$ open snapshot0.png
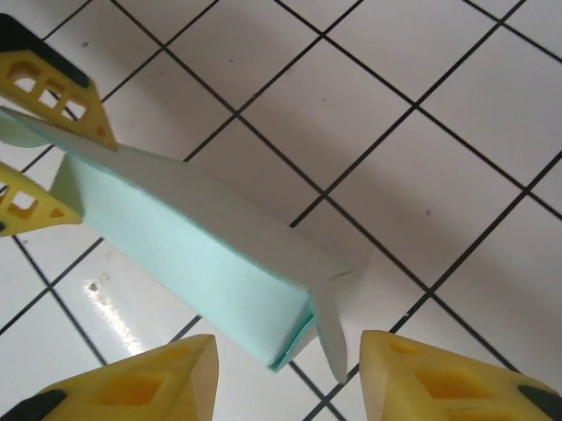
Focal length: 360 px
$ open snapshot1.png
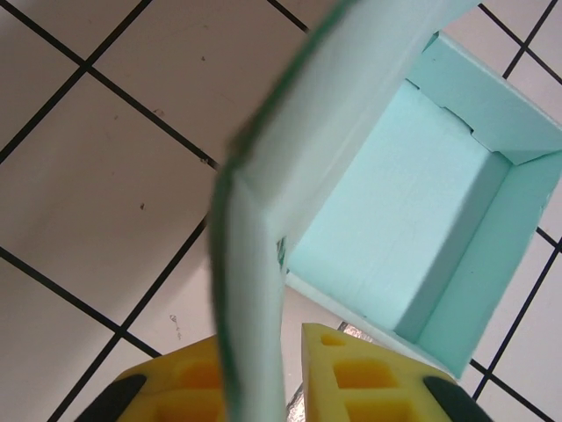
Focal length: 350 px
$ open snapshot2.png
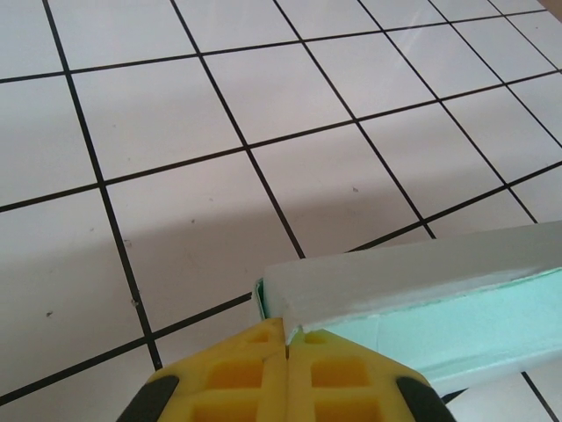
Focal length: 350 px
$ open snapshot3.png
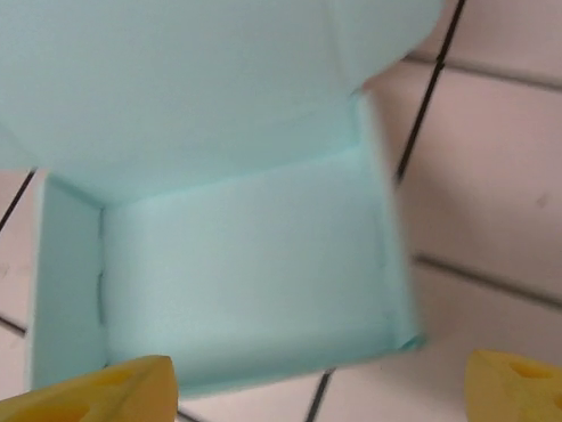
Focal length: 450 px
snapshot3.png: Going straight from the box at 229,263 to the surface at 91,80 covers 9.8 cm.
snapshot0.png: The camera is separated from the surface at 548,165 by 25.7 cm.
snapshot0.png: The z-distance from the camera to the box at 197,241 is 15.0 cm.
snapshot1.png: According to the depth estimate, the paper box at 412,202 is 21.6 cm from the camera.
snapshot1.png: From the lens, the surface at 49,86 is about 17.9 cm away.
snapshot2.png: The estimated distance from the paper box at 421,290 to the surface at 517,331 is 4.7 cm.
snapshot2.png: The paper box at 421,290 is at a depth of 9.0 cm.
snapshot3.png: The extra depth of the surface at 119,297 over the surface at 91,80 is 5.4 cm.
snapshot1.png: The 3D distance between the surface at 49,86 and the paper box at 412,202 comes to 21.5 cm.
